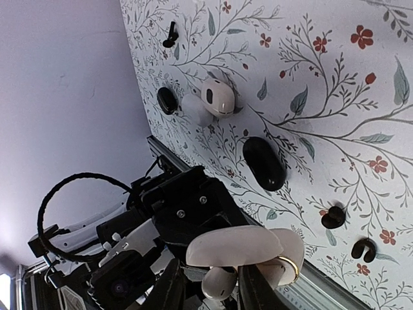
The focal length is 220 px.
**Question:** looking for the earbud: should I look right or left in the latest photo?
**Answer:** Right

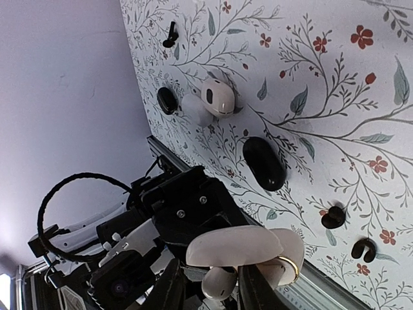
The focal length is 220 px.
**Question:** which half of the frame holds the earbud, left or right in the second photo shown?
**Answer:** Right

